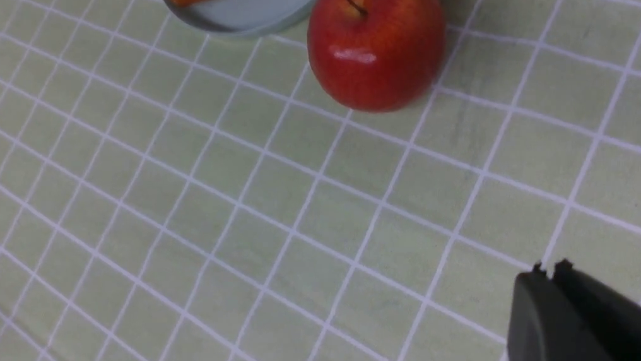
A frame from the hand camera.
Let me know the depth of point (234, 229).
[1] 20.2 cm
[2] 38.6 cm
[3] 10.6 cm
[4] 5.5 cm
2
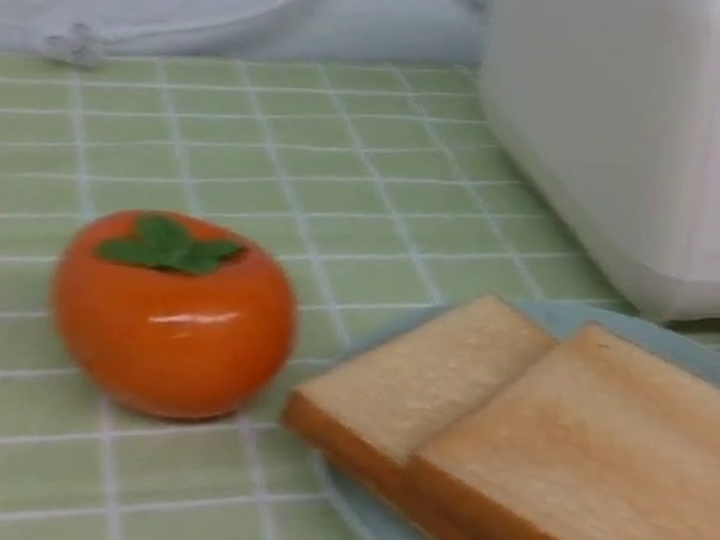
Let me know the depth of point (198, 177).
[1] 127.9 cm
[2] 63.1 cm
2
